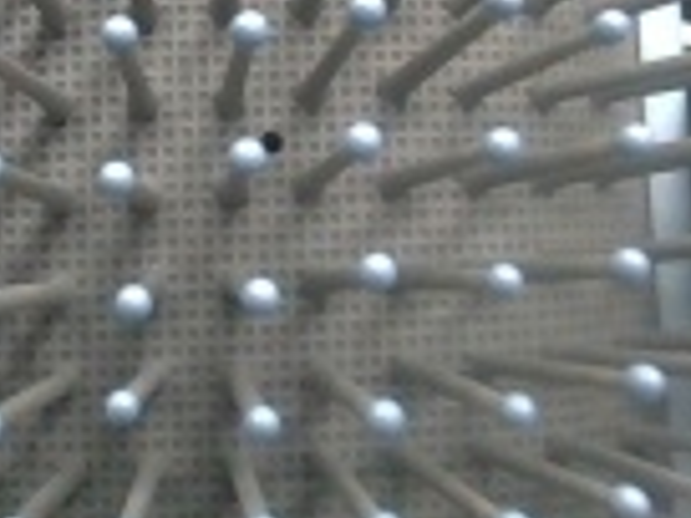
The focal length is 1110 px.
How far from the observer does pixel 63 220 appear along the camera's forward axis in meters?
0.089

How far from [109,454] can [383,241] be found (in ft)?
0.094

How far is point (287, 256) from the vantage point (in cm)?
9.2

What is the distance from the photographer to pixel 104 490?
3.53 inches

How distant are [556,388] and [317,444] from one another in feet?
0.068

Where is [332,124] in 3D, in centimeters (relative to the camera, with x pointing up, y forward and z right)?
(1.1, 9.3, -0.1)

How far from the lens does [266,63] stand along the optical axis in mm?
92

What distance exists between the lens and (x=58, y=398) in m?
0.087

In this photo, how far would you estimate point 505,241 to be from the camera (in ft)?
0.316

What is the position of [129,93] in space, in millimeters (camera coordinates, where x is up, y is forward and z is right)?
(13, 85, -17)

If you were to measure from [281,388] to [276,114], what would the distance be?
2.3 cm

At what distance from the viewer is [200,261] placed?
0.297ft

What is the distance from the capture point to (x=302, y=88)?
9.0cm

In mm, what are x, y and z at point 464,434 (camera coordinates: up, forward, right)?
(-14, 94, 9)

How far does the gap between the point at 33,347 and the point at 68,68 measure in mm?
23

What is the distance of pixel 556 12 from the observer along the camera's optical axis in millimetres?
98

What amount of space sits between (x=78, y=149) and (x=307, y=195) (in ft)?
0.063
